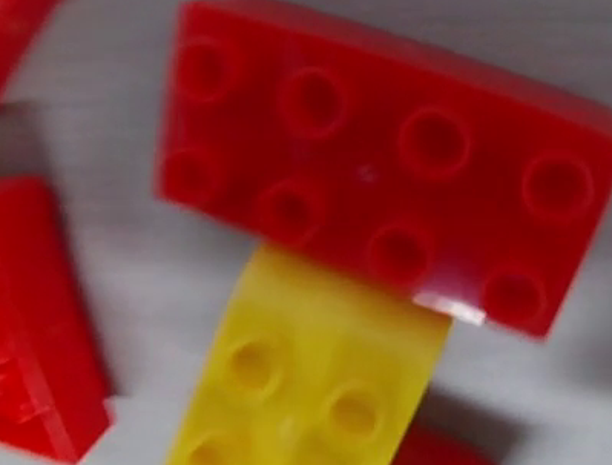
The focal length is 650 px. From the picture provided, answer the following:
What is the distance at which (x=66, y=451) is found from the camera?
135 mm

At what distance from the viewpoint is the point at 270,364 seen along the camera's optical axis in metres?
0.091

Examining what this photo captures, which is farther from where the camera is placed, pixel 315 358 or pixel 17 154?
pixel 17 154

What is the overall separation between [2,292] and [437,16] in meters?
0.097

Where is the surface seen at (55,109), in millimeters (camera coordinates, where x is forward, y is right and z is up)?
(123, -51, 25)

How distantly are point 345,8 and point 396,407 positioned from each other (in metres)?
0.060

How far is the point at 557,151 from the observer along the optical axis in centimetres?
7.2

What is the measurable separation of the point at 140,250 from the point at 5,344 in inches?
1.46

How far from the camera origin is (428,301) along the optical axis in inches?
3.33

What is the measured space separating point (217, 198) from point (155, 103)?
33mm

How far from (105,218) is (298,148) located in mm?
61

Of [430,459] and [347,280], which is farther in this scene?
[430,459]

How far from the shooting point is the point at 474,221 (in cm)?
7.9

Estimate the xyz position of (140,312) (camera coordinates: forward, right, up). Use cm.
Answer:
(13.6, -3.6, -1.7)

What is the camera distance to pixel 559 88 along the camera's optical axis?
88 millimetres

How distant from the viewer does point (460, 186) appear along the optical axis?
79 millimetres

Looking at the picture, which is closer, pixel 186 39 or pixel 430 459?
pixel 186 39

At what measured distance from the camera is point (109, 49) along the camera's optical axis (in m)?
0.113

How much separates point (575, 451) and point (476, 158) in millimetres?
70

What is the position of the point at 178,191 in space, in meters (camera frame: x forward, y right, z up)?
(0.093, -0.018, 0.006)

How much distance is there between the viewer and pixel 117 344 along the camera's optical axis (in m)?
0.144
